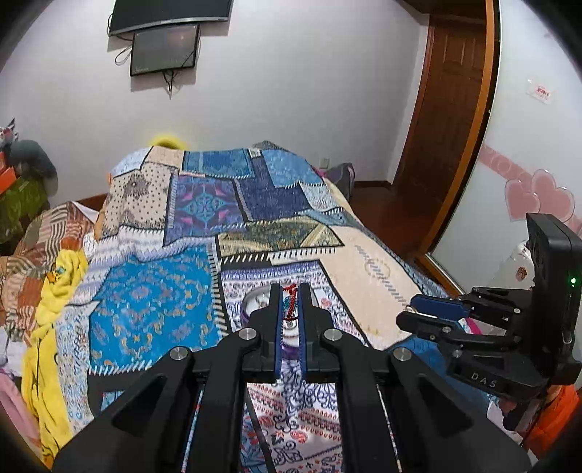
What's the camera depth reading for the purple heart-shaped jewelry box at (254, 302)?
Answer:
25.9 cm or so.
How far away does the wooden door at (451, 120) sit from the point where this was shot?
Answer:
It's 130.2 cm away.
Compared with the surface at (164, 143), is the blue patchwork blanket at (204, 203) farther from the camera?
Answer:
no
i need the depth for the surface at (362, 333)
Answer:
Roughly 27.4 cm from the viewpoint.
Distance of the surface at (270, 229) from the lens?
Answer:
Estimated at 47.5 cm.
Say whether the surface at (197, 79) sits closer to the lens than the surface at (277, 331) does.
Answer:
no
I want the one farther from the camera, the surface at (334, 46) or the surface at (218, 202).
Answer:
The surface at (334, 46) is more distant.
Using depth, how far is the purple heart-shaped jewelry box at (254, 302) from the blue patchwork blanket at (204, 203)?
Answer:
I'd say 39.1 cm.
